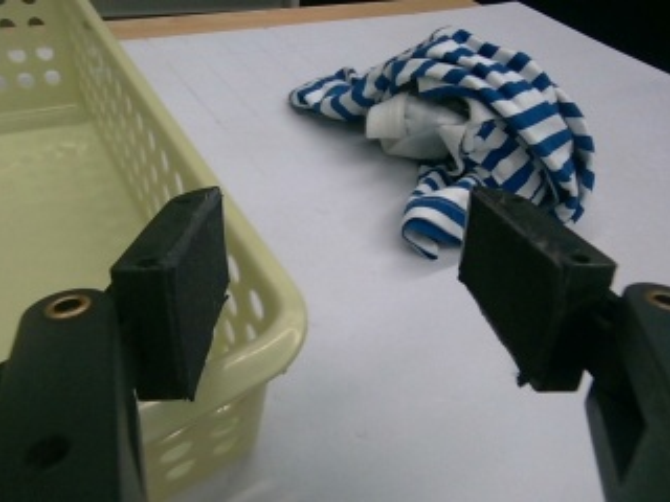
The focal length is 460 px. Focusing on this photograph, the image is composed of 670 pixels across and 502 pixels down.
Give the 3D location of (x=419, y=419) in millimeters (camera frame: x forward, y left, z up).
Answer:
(188, -35, -70)

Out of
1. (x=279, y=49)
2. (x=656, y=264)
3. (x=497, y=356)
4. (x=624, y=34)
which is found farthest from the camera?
(x=624, y=34)

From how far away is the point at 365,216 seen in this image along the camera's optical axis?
273 mm

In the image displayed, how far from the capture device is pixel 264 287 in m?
0.119

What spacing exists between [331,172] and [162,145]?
14.6 centimetres

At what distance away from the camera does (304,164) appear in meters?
0.300

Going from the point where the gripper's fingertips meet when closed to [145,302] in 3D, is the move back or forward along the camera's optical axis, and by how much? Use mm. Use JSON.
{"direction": "back", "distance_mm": 33}

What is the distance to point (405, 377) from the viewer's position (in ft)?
0.657

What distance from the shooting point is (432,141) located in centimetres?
28.4

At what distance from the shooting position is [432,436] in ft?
0.604

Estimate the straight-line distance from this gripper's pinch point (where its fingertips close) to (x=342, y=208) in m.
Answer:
0.168

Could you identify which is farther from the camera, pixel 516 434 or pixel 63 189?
pixel 63 189

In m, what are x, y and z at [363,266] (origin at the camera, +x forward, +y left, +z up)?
(0.243, -0.015, -0.008)

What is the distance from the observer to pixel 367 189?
292mm

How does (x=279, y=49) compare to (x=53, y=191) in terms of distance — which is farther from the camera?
(x=279, y=49)

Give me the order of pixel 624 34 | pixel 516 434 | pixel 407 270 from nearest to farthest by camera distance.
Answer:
pixel 516 434 < pixel 407 270 < pixel 624 34

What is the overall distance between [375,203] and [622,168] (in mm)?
219

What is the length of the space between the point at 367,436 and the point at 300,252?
0.101 m

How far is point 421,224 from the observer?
240 mm

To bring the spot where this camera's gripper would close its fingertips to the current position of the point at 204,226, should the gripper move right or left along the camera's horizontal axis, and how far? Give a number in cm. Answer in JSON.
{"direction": "left", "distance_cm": 2.9}

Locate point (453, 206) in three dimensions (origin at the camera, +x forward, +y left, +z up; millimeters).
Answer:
(242, -62, 24)

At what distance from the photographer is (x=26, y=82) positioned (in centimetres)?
27.8

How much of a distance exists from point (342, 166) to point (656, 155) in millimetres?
275

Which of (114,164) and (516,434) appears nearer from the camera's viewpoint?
(516,434)

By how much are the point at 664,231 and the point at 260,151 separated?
0.277 m

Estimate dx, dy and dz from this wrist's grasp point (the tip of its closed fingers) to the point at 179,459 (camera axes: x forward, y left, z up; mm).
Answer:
(24, 48, -66)

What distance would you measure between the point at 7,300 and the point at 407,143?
23.6 cm
